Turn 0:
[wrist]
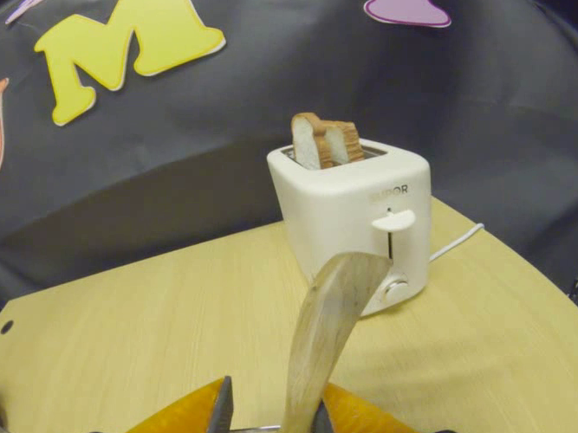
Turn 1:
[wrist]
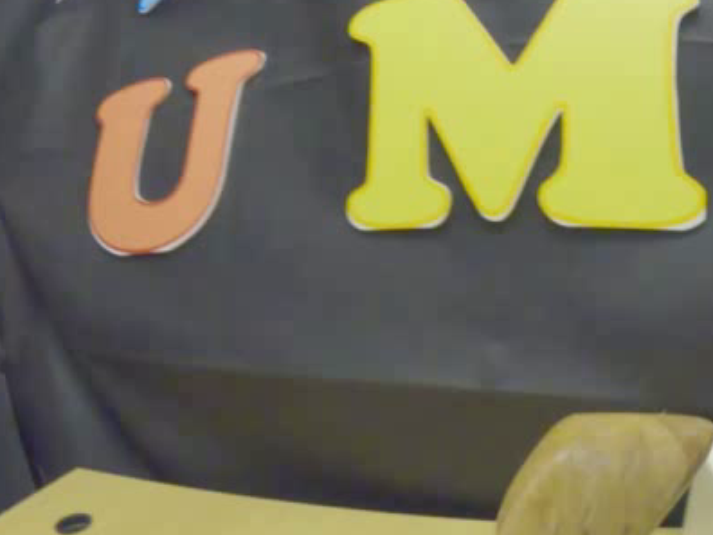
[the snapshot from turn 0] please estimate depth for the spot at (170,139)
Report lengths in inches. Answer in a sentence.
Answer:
Along the camera's viewing axis, the spot at (170,139) is 16.1 in out.
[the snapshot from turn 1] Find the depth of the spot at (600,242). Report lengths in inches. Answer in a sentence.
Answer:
Along the camera's viewing axis, the spot at (600,242) is 19.7 in out.
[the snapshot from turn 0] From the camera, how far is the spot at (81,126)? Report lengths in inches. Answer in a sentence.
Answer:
The spot at (81,126) is at a depth of 15.0 in.
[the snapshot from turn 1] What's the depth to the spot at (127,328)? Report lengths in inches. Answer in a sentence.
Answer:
The range from the camera to the spot at (127,328) is 31.5 in.
